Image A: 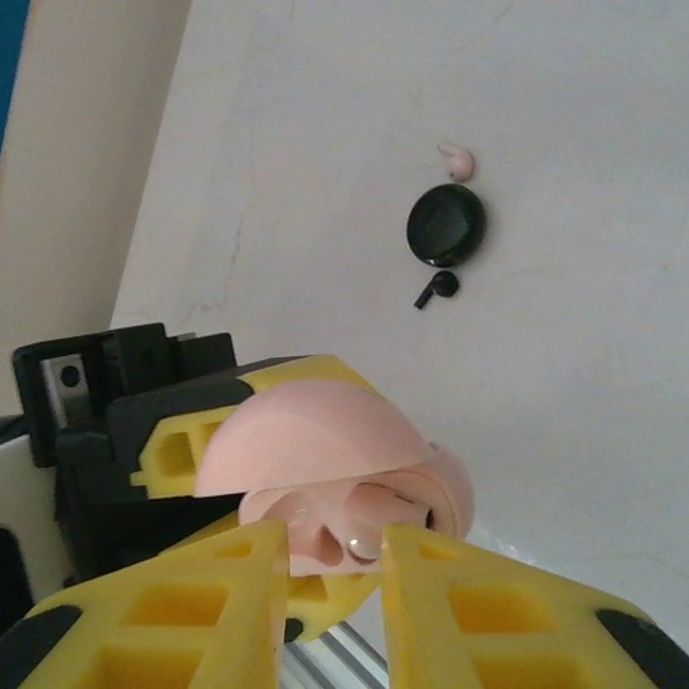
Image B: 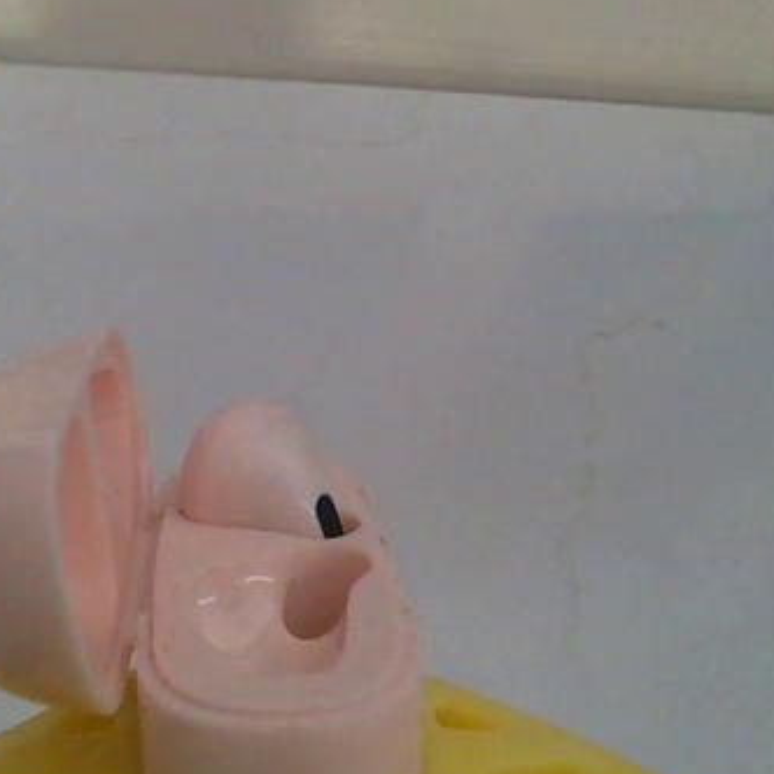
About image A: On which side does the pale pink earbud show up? right
